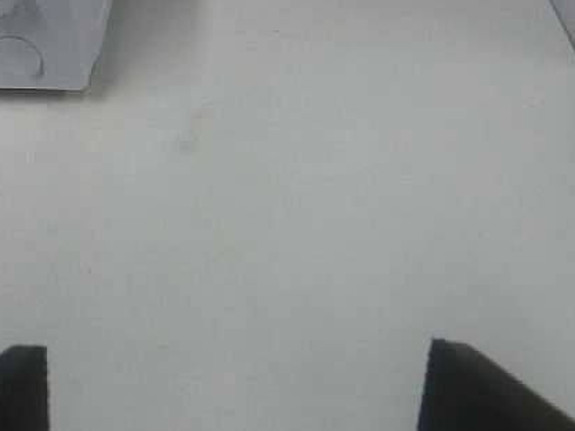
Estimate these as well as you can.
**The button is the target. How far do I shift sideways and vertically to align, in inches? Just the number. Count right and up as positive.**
(-6, 0)

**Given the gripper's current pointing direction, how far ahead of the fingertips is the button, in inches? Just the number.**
16

